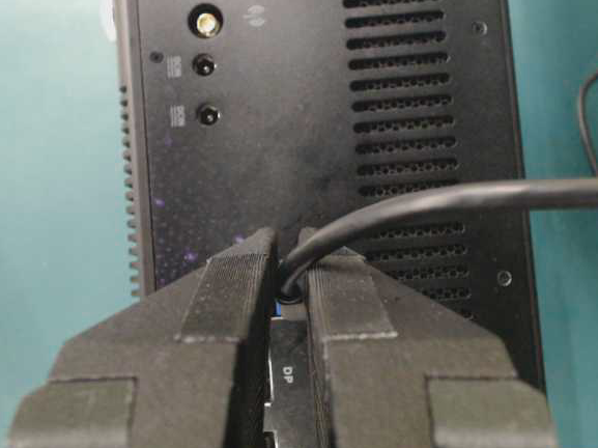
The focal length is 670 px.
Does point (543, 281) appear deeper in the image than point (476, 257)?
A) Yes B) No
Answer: A) Yes
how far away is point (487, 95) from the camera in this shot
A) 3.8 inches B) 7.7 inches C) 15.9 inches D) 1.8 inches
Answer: B) 7.7 inches
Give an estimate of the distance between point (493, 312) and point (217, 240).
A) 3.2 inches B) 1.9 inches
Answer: A) 3.2 inches
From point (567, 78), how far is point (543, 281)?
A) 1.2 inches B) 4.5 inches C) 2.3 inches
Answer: B) 4.5 inches
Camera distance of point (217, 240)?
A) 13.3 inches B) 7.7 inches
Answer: B) 7.7 inches
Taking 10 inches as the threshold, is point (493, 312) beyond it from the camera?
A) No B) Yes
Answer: A) No
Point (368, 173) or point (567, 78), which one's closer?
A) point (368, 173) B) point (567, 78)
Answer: A) point (368, 173)
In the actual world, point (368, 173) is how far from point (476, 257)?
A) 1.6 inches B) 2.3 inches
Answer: A) 1.6 inches
